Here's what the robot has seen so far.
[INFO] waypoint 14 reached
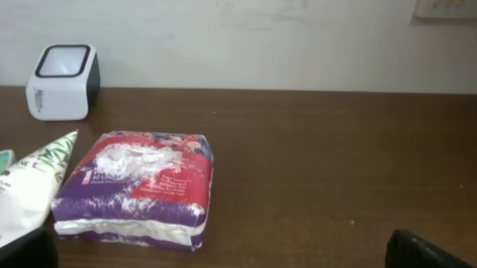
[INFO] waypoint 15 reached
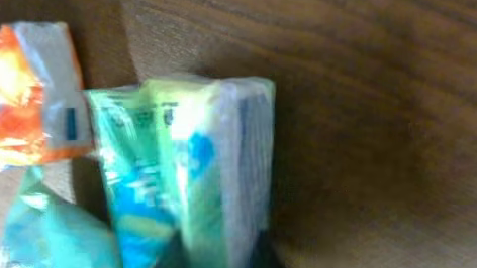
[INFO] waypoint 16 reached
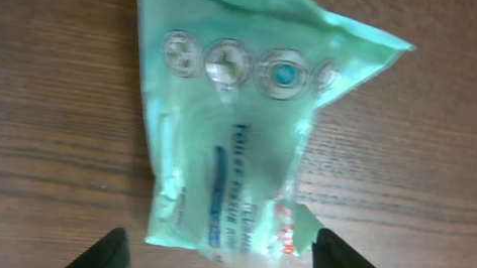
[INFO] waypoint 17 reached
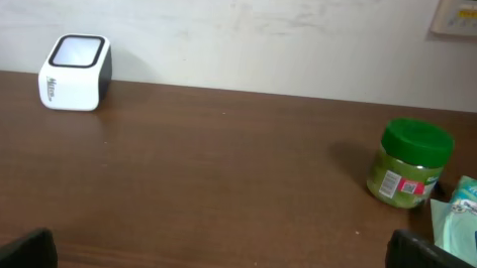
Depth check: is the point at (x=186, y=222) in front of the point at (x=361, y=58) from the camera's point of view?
Yep

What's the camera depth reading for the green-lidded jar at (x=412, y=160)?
35.4 centimeters

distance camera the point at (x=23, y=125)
44.6 centimeters

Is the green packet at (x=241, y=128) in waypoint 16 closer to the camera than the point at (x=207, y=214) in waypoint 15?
Nope

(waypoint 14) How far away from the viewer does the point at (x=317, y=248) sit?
31.2 centimeters

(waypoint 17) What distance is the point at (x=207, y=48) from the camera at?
59.2 centimeters

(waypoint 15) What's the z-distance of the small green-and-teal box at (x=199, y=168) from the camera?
7.2 centimeters

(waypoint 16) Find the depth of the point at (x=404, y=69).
15.4 centimeters

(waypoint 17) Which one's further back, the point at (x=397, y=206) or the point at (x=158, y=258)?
The point at (x=397, y=206)

